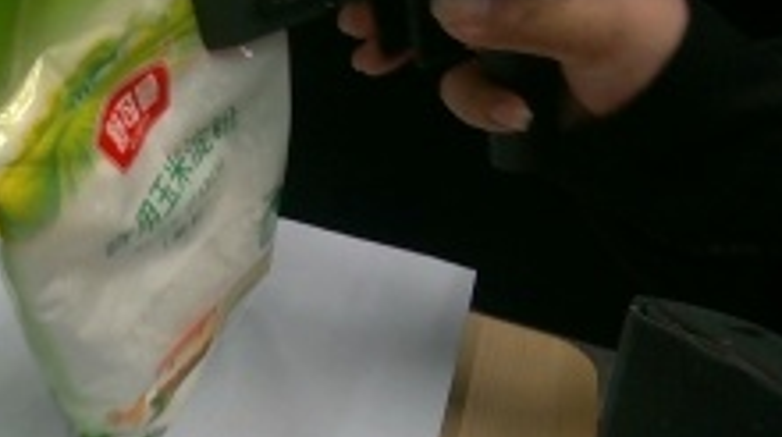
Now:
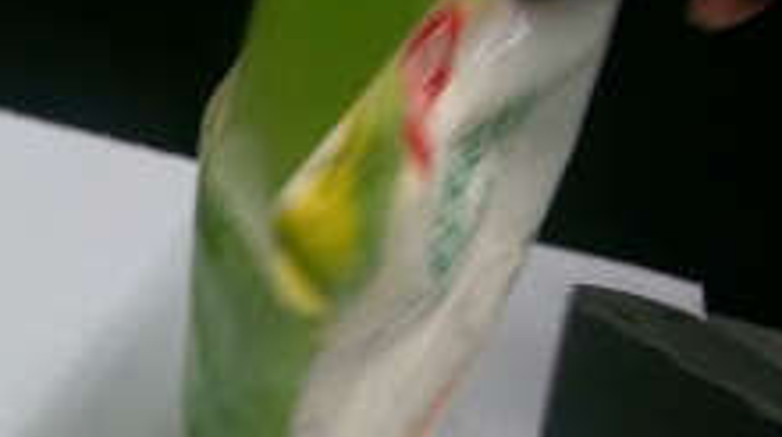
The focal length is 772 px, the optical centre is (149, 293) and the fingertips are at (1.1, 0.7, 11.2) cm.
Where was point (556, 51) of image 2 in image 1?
[240, 82]
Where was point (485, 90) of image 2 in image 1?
[196, 110]
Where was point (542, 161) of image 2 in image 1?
[266, 150]
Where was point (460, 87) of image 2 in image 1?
[177, 109]
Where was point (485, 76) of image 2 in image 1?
[195, 101]
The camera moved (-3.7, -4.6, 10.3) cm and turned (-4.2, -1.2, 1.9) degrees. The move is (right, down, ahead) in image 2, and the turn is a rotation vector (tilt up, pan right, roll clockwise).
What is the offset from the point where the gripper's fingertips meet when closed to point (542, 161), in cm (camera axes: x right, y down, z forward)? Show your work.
Same point in image 1: (266, 150)
Lens distortion: small
With the camera's turn undone = (266, 150) rotated by (4.2, 1.2, -1.9) degrees = (279, 86)
Parallax in x = 279 − 542 = -263 px
Pixels from centre = 279 − 149 = 130 px
Depth = (focal length × move right − pixels from centre × move ahead) / parallax = (772 × (-3.7) − 130 × 10.3) / (-263) = (-2856.4 − 1339) / (-263) = -4195.4 / (-263) = 16.0 cm
Right of the camera = (x − centre x) × depth / focal length = (542 − 149) × 16.0 / 772 = 8.1 cm
Down from the camera = (y − centre y) × depth / focal length = (161 − 293) × 16.0 / 772 = -2.7 cm
From the fingertips = (right, down, depth) − fingertips = (8.1, -2.7, 16.0) − (1.1, 0.7, 11.2) = (7.0, -3.4, 4.8) cm
Would the fingertips close on that exact spot? no
